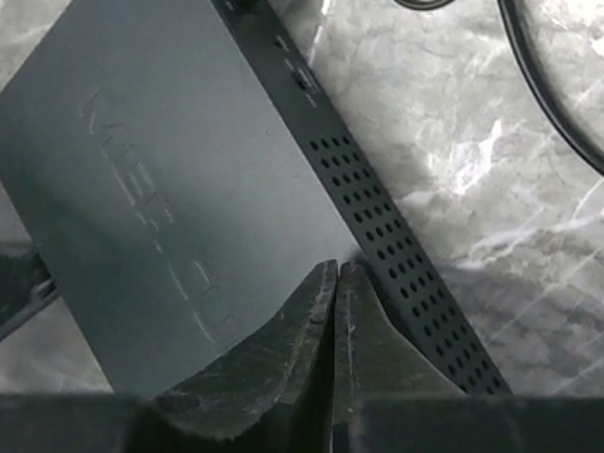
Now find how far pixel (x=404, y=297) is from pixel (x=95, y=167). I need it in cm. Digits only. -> 9.5
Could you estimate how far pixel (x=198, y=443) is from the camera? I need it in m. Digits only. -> 0.043
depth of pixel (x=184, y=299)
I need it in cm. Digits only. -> 18.2
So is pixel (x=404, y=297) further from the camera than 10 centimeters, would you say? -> yes
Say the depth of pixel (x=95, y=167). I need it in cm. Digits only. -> 19.2
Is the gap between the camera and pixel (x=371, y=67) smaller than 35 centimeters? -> yes
